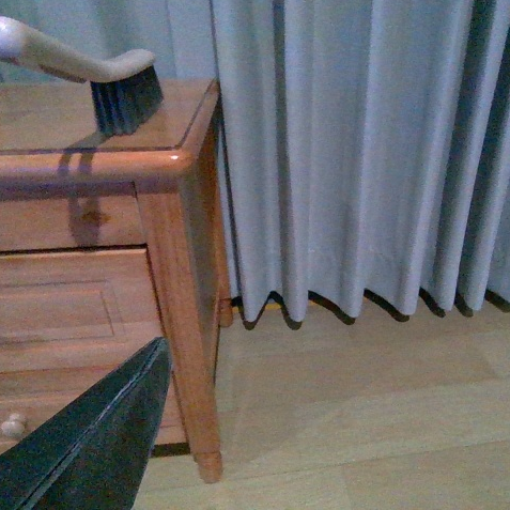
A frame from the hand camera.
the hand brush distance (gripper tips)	373 millimetres
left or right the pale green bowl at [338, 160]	not found
